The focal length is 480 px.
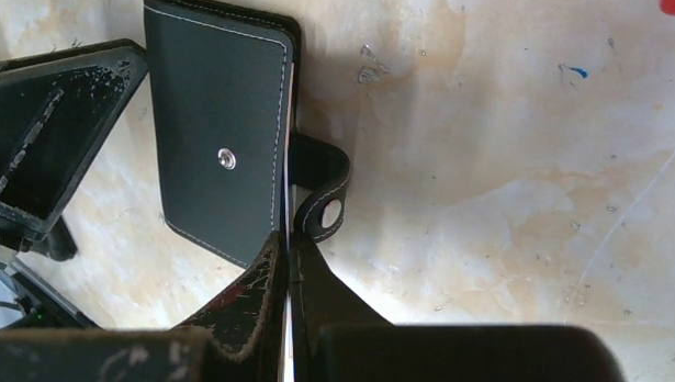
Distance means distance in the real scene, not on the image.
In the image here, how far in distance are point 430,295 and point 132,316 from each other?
0.28 metres

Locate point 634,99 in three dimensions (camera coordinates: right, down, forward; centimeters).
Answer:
(6.6, -2.1, 10.9)

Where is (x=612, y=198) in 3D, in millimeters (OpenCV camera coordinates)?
(67, 2, 121)

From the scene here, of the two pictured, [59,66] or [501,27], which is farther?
[59,66]

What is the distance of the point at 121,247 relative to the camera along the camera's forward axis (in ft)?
1.05

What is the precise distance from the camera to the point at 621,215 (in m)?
0.12

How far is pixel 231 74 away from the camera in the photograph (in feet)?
0.54

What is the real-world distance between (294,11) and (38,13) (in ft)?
0.65

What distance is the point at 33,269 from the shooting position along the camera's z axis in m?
0.50

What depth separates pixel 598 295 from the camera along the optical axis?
133 millimetres

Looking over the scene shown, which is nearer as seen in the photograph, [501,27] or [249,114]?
[501,27]

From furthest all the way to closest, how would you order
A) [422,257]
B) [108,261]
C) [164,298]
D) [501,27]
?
[108,261], [164,298], [422,257], [501,27]

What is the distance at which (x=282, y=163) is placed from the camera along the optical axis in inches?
6.56

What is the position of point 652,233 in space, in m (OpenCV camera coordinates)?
(0.075, 0.010, 0.119)

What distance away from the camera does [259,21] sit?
156mm

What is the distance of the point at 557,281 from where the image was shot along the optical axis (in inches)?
5.46

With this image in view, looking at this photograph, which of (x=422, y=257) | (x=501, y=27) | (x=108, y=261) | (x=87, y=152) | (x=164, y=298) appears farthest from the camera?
(x=108, y=261)

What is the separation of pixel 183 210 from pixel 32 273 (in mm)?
400

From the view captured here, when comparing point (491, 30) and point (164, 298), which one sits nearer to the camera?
point (491, 30)

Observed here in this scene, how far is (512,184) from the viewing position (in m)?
0.14

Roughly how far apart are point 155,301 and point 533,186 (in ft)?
0.89

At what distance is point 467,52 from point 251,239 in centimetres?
11.2

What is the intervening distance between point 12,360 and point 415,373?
0.03m
